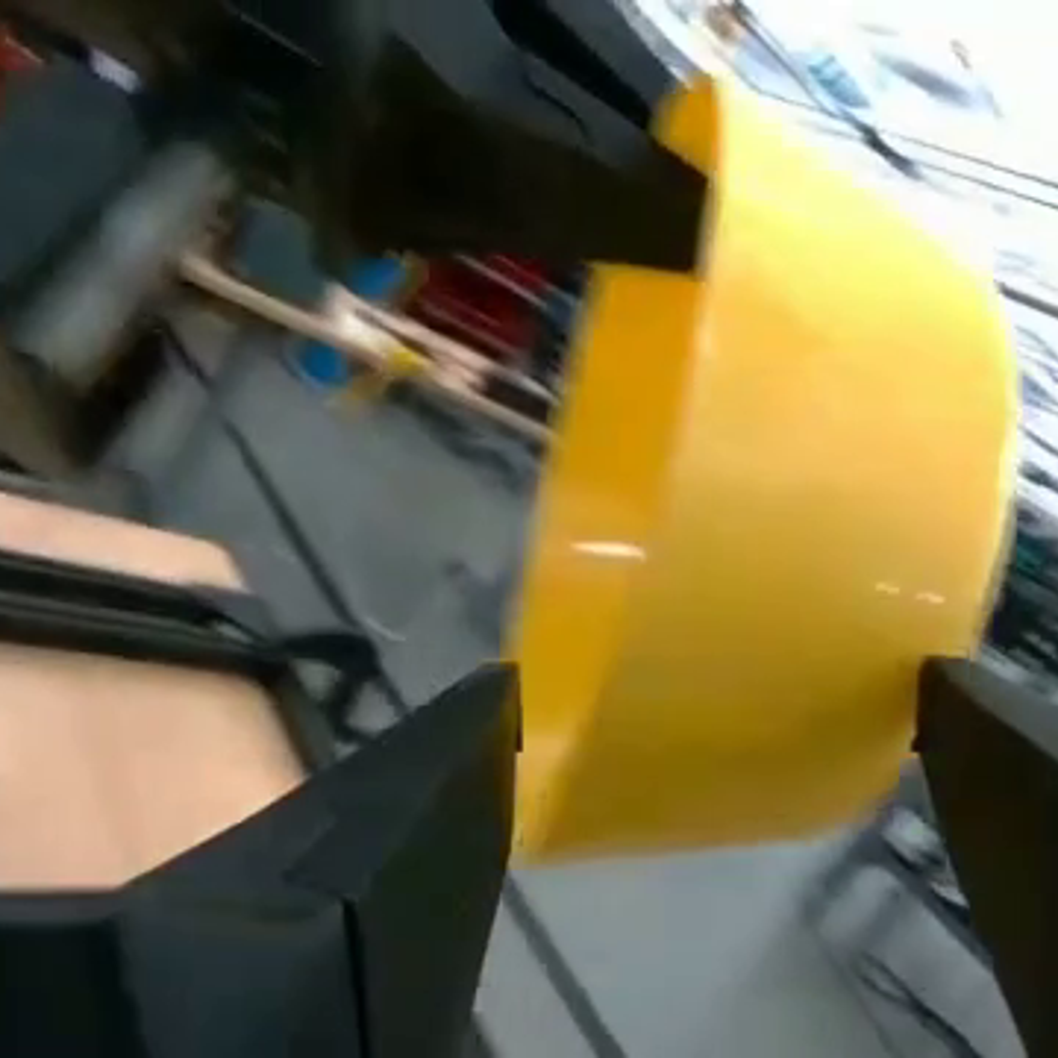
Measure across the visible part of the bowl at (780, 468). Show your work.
True size ≈ 9.0 cm
Edges: (716, 844), (834, 164)
Size in pixels = √((834 - 716)² + (844 - 164)²) = 690 px
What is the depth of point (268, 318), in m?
2.299
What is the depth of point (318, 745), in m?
0.623
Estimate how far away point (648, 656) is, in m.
0.105
